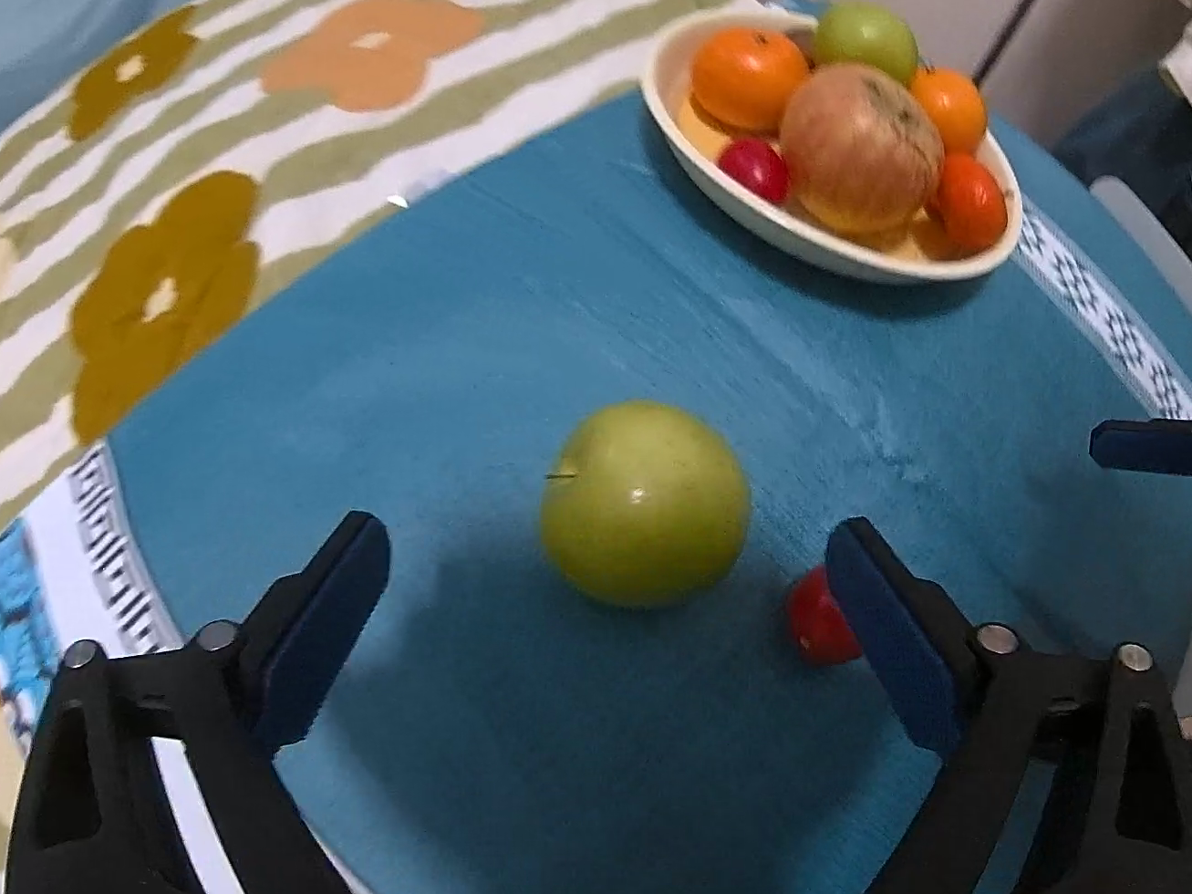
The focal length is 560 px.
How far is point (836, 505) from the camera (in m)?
0.18
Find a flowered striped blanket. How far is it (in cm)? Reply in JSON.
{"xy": [250, 107], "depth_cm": 51.2}
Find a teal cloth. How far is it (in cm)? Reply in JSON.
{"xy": [523, 317], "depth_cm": 20.2}
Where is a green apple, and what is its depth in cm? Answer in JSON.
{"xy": [645, 502], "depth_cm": 12.4}
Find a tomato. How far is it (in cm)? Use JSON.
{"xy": [813, 627], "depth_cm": 13.7}
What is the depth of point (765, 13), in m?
0.27
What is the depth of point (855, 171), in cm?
18.3
